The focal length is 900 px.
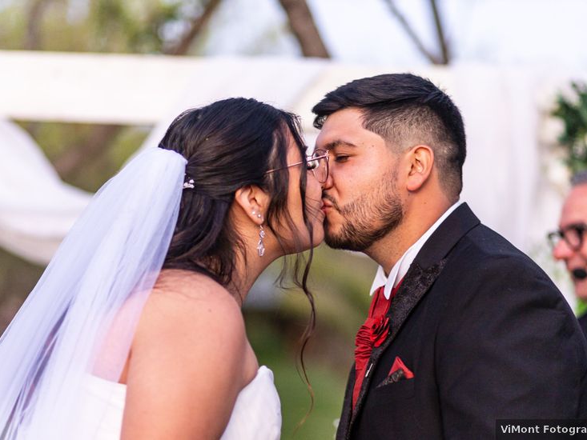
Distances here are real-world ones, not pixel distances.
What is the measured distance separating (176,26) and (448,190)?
5.72 meters

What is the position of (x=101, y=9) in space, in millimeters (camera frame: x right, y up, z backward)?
(-1774, 1948, -8265)

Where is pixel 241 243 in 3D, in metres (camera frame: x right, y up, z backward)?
(-0.15, -0.07, -2.54)

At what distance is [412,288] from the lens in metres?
2.74

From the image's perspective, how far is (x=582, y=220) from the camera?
13.5 ft

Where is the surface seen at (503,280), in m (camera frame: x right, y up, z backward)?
(0.58, -0.17, -2.49)

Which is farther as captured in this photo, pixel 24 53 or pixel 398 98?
pixel 24 53

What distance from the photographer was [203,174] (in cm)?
247

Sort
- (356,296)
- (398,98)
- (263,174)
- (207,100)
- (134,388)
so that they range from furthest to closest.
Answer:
(356,296)
(207,100)
(398,98)
(263,174)
(134,388)

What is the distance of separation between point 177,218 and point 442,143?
3.36ft

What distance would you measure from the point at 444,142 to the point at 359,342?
0.74 m

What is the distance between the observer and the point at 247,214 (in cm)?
253

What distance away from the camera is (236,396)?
89.8 inches

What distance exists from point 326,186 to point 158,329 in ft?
3.27

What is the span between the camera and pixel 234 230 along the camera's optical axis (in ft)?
8.30

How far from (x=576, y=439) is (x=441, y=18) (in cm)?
594

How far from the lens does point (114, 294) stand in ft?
7.68

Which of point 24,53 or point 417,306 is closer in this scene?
point 417,306

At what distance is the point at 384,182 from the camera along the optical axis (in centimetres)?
292

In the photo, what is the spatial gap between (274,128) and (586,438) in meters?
1.22

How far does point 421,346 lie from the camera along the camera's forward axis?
8.39 feet

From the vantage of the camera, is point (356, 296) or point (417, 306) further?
point (356, 296)

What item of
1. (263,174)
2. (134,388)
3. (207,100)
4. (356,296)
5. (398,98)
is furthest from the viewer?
(356,296)
